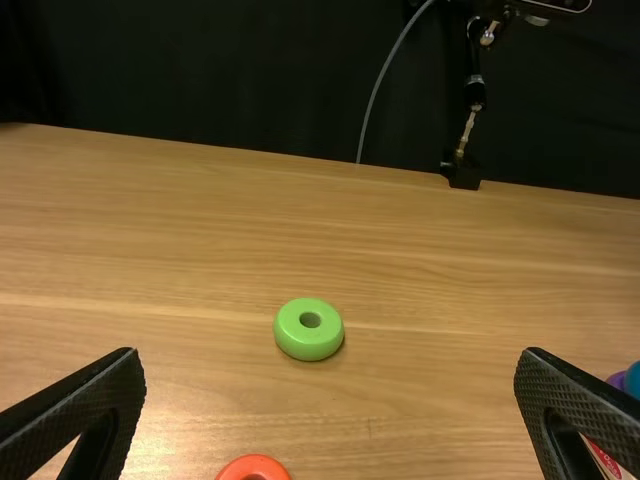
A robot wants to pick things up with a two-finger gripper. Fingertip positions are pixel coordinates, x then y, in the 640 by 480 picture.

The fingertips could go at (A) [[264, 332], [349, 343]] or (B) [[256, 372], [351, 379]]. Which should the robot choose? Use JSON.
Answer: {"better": "A", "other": "misses"}

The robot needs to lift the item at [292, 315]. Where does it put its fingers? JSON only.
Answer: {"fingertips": [[259, 326], [355, 344]]}

